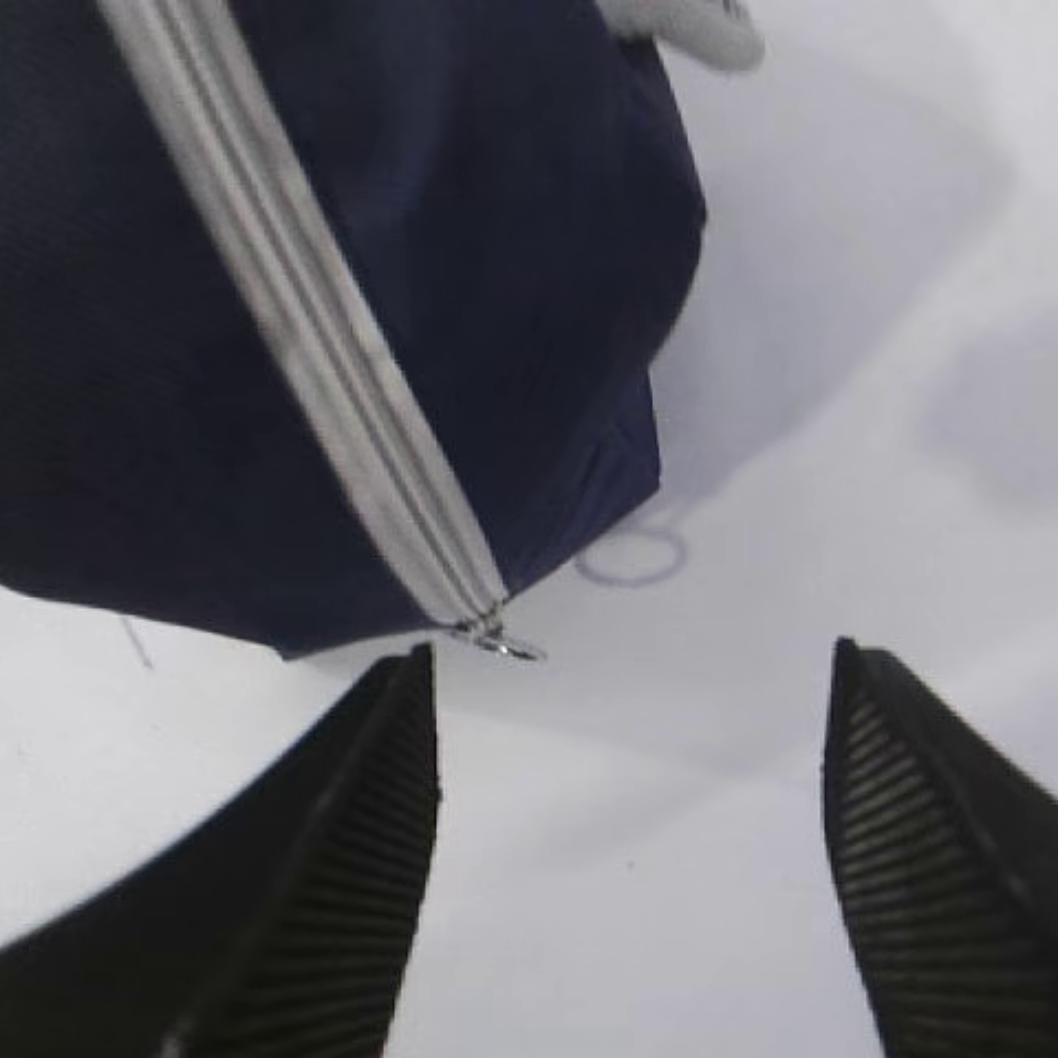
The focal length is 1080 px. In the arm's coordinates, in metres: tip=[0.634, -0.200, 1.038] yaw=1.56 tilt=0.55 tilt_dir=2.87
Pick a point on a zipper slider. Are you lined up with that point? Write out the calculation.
Zipper slider: pixel (494, 640)
Spot straight below the gripper: (504, 641)
Gap right in the picture ≈ -0.003 m
Gap up in the picture ≈ 0.000 m
Picture right, in the arm's axes = (cos(yaw), sin(yaw)) = (cos(1.56), sin(1.56)) = (0.011, 1.000)
Picture up, in the arm's axes = (-sin(yaw), cos(yaw)) = (-1.000, 0.011)
Move = gap right × picture right + gap up × picture up = -0.003 × (0.011, 1.000) + 0.000 × (-1.000, 0.011) = (0.000, -0.003) m
Goal = tip + move = (0.634, -0.200) + (0.000, -0.003) = (0.634, -0.203) m
Length of the move = √(0.000² + (-0.003)²) = 0.003 m
Lined up (within 0.02 m)? 0.003 < 0.02, so yes
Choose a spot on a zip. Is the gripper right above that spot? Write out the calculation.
Zip: pixel (186, 54)
Spot straight below the gripper: (504, 641)
Gap right in the picture ≈ -0.053 m
Gap up in the picture ≈ 0.080 m
Picture right, in the arm's axes = (cos(yaw), sin(yaw)) = (cos(1.56), sin(1.56)) = (0.011, 1.000)
Picture up, in the arm's axes = (-sin(yaw), cos(yaw)) = (-1.000, 0.011)
Move = gap right × picture right + gap up × picture up = -0.053 × (0.011, 1.000) + 0.080 × (-1.000, 0.011) = (-0.081, -0.052) m
Goal = tip + move = (0.634, -0.200) + (-0.081, -0.052) = (0.553, -0.252) m
Length of the move = √((-0.081)² + (-0.052)²) = 0.096 m
Lined up (within 0.02 m)? 0.096 ≥ 0.02, so no
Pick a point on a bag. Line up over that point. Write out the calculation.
Bag: pixel (309, 287)
Spot straight below the gripper: (504, 641)
Gap right in the picture ≈ -0.039 m
Gap up in the picture ≈ 0.055 m
Picture right, in the arm's axes = (cos(yaw), sin(yaw)) = (cos(1.56), sin(1.56)) = (0.011, 1.000)
Picture up, in the arm's axes = (-sin(yaw), cos(yaw)) = (-1.000, 0.011)
Move = gap right × picture right + gap up × picture up = -0.039 × (0.011, 1.000) + 0.055 × (-1.000, 0.011) = (-0.055, -0.038) m
Goal = tip + move = (0.634, -0.200) + (-0.055, -0.038) = (0.579, -0.238) m
Length of the move = √((-0.055)² + (-0.038)²) = 0.067 m
Lined up before moving (within 0.02 m)? 0.067 ≥ 0.02, so no
